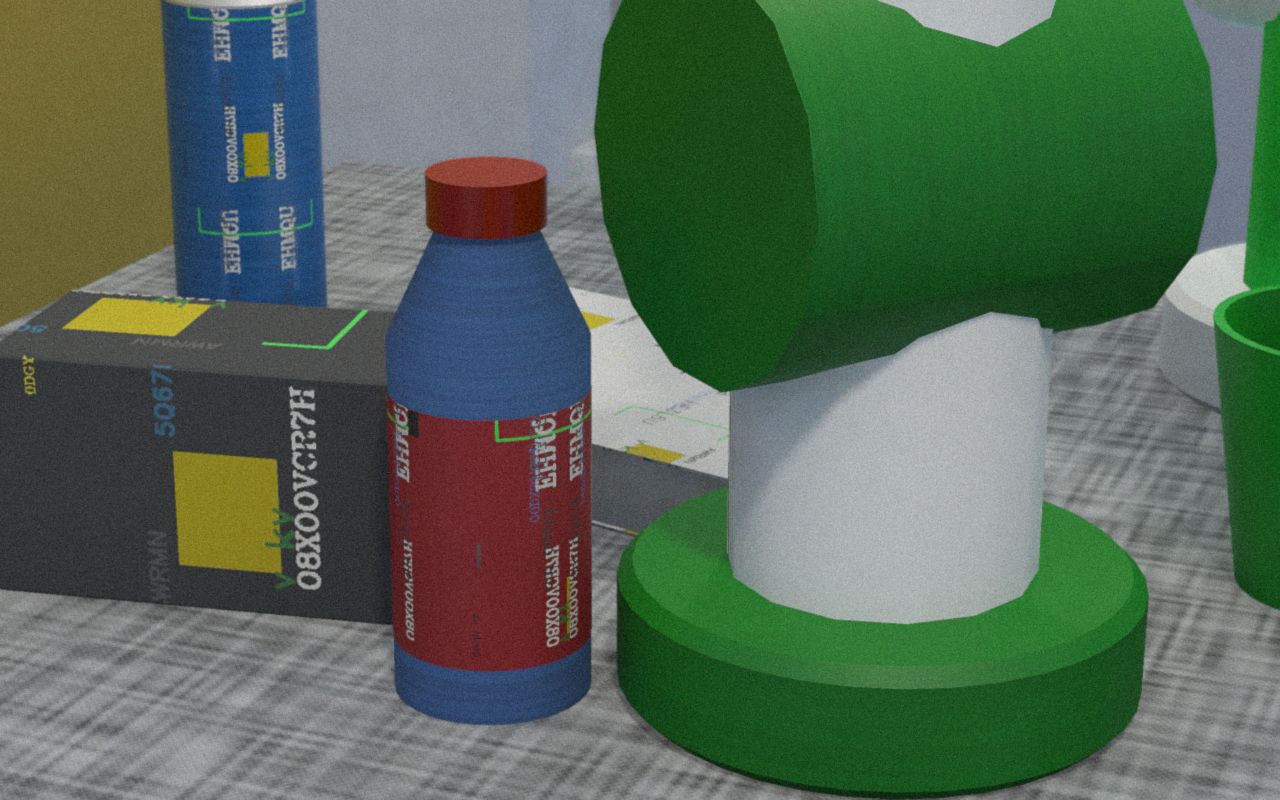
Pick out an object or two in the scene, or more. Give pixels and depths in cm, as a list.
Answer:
- bottle (490, 458): 64.3 cm

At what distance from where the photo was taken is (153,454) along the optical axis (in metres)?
0.722

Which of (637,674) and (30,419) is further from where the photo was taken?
(30,419)

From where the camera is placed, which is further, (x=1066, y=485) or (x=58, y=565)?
(x=1066, y=485)

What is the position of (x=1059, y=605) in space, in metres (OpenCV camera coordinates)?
(0.104, 0.051, 0.654)

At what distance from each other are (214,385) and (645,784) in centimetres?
16.8

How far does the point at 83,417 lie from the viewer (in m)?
0.722

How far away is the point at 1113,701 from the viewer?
2.128 ft

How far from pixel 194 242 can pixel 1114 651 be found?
0.400 meters

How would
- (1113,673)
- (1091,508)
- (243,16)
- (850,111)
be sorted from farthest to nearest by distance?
(243,16), (1091,508), (1113,673), (850,111)

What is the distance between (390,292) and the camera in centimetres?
101.8

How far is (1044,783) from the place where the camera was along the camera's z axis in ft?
2.098

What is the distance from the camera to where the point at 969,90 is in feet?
1.944

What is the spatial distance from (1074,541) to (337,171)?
577mm

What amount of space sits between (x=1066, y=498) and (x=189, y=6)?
0.333 meters

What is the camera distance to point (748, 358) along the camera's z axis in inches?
24.06

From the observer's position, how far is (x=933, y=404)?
2.051 feet

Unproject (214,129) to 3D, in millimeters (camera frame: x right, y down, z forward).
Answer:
(-144, -92, 896)
